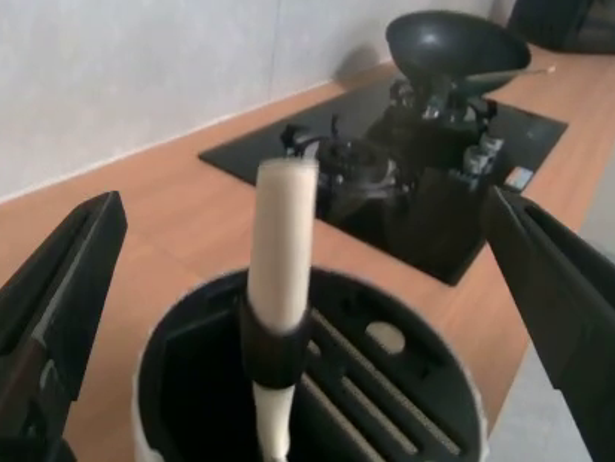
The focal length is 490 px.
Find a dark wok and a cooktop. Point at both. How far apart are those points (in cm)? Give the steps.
Dark wok: at (451, 46), depth ≈ 97.2 cm
Cooktop: at (411, 161), depth ≈ 74.5 cm
Gap in the image plane ≈ 30.2 cm
Depth gap = 97.2 − 74.5 = 22.7 cm
Straight-line distance = √(gap in the image plane² + depth gap²) = √(30.2² + 22.7²) = 37.8 cm
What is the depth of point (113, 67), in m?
0.648
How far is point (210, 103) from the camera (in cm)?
81.2
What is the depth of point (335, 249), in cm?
58.2
